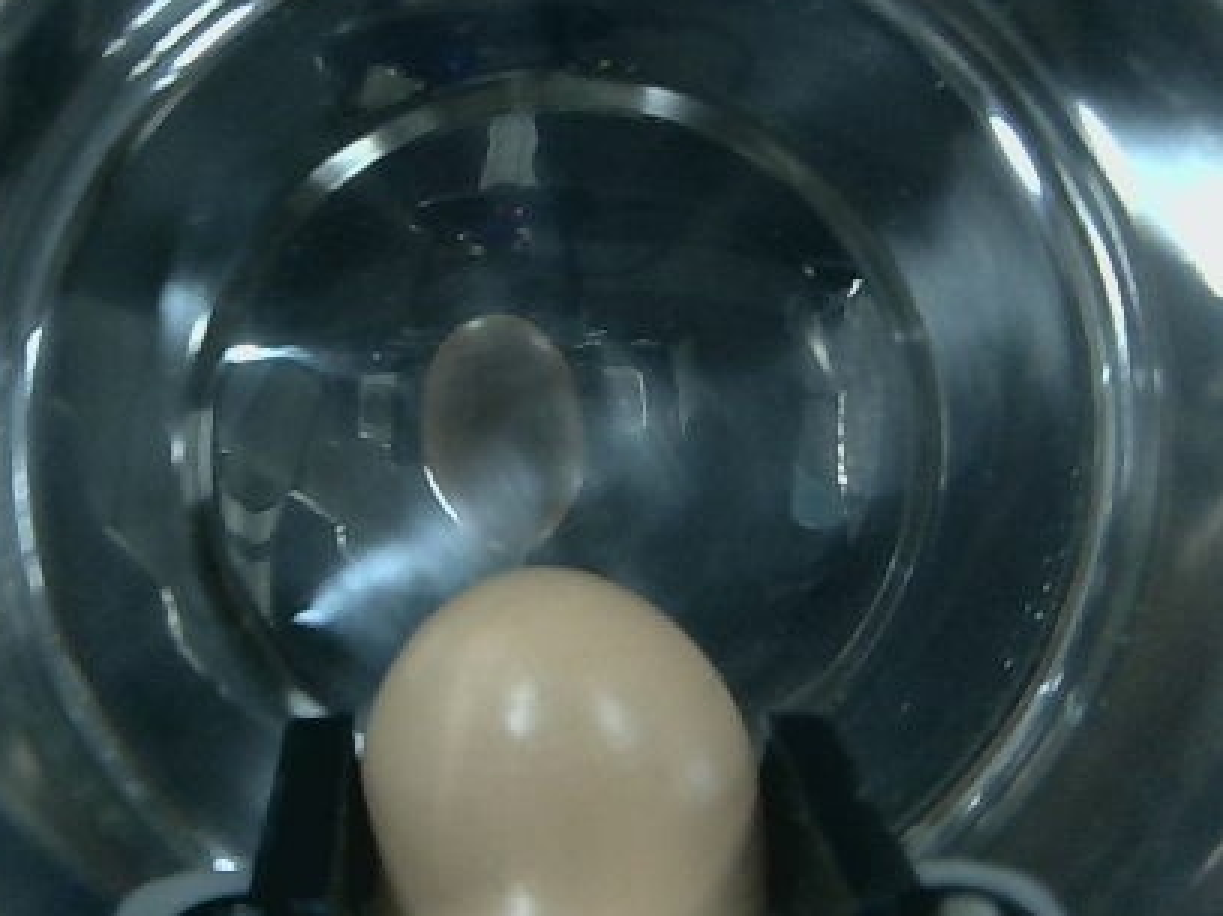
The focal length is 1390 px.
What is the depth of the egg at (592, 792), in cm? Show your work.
True size ≈ 3.8 cm
Opposite edges: (365, 792), (755, 792)
Size in pixels = 755 - 365 = 390 px
Distance from the camera = focal length × true size / size in pixels = 1390 × 3.8 / 390 = 13.5 cm
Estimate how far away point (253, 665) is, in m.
0.237
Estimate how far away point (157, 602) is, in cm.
23.2
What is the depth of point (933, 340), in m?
0.232
